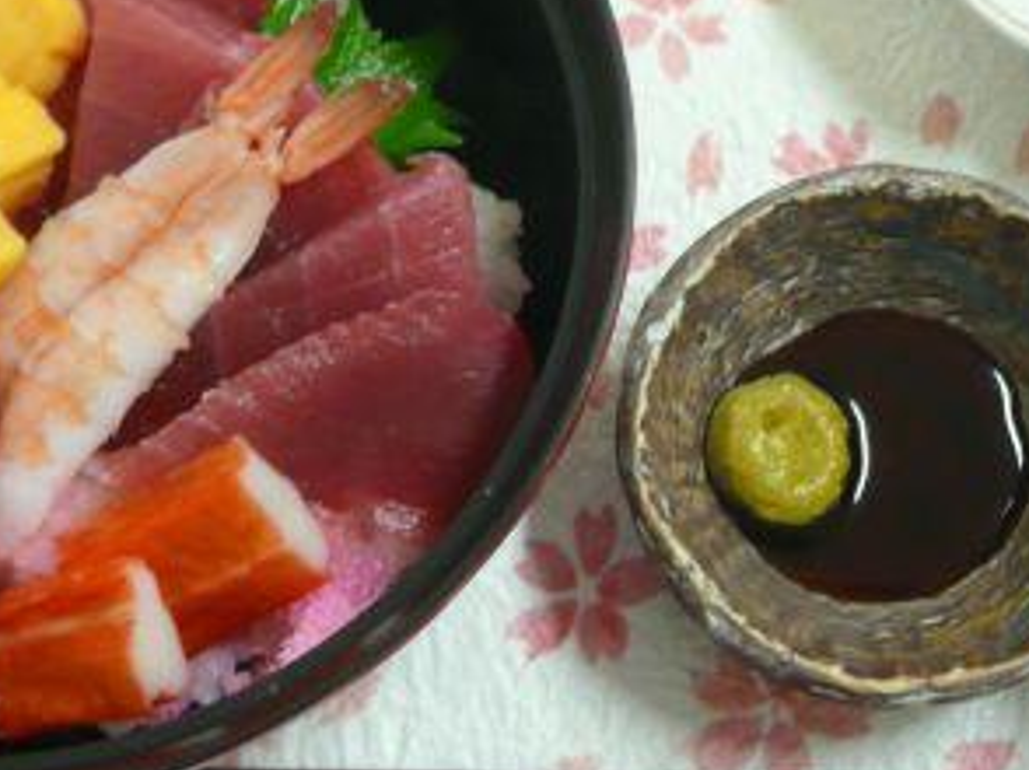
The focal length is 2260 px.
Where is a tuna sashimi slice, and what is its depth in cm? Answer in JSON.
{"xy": [365, 407], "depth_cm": 31.6}
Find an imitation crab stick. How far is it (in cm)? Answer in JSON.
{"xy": [211, 540], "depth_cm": 29.7}
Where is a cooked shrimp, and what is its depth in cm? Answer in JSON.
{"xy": [145, 278], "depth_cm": 31.7}
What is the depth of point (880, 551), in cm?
33.1
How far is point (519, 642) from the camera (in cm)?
33.2
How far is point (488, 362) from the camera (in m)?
0.31
